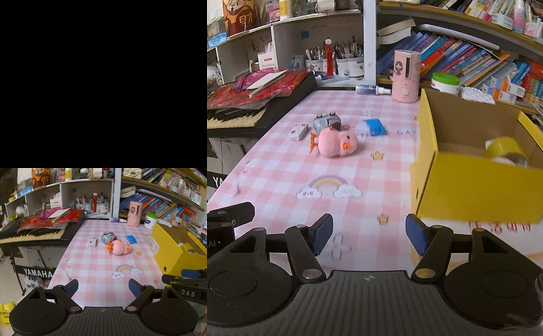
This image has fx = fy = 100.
distance from camera to the pink cylinder at (x=134, y=214): 53.2 cm
depth at the open yellow box at (x=172, y=258): 24.5 cm
straight-line distance the Yamaha keyboard at (x=32, y=235) to the small bottle at (x=116, y=220): 54.3 cm
camera range to point (x=140, y=330): 3.9 cm
deeper object, the blue packet at (x=131, y=239) vs the white jar at (x=151, y=222): The white jar
camera depth of the small white box at (x=92, y=243): 38.3 cm
